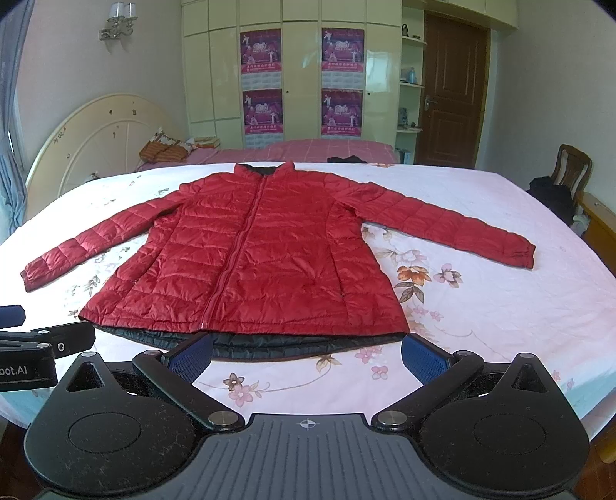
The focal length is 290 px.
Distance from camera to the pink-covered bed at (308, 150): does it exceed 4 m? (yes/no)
No.
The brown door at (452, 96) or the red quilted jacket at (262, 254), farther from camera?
The brown door.
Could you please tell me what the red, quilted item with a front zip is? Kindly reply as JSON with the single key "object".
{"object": "jacket"}
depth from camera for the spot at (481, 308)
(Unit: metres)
0.37 m.
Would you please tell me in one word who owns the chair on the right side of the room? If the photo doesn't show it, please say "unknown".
Unknown
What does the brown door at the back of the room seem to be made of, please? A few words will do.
It looks like wood.
